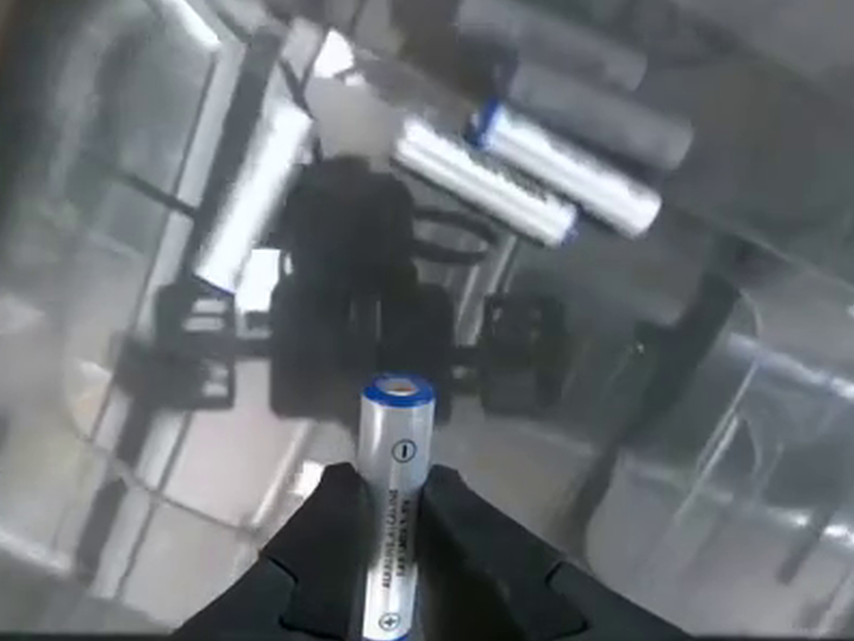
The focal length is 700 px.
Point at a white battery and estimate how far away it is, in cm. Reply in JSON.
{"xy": [399, 396], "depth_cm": 9.6}
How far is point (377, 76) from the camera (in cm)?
14.3
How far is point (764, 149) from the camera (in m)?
0.148
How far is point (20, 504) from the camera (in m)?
0.170
